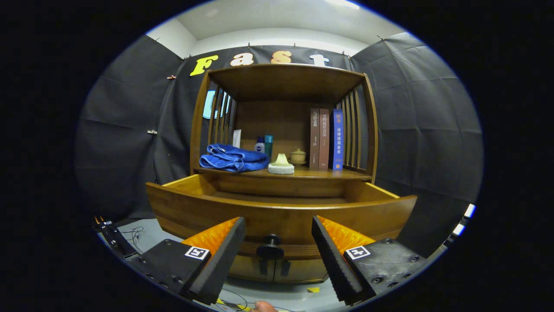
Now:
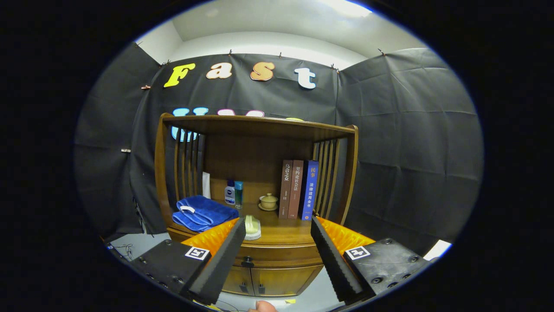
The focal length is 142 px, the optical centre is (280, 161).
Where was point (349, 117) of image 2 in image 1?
hidden
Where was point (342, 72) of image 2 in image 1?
[352, 57]
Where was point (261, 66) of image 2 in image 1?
[279, 54]
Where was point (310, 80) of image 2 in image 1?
[325, 64]
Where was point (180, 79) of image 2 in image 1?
[205, 68]
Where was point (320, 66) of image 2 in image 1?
[332, 53]
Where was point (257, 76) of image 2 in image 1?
[277, 62]
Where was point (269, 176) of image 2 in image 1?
[297, 133]
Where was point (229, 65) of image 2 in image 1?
[250, 54]
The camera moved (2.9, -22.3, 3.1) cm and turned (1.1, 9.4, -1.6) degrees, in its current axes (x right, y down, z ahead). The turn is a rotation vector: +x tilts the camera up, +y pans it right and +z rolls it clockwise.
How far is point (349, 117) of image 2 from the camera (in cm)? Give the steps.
In image 1: hidden, so can't triangulate
Depth by eye ≈ 100.4 cm
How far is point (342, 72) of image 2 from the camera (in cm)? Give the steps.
In image 1: (352, 57)
Lens distortion: too large to triangulate
Depth by eye ≈ 111.5 cm
